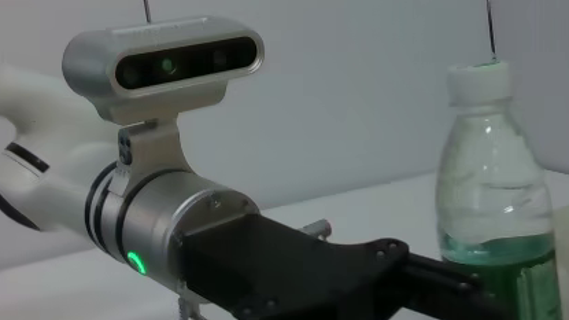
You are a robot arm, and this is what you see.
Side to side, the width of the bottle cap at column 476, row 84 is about 1.9 cm.
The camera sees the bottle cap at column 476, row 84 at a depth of 40.0 cm.
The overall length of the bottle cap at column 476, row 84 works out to 3.1 cm.
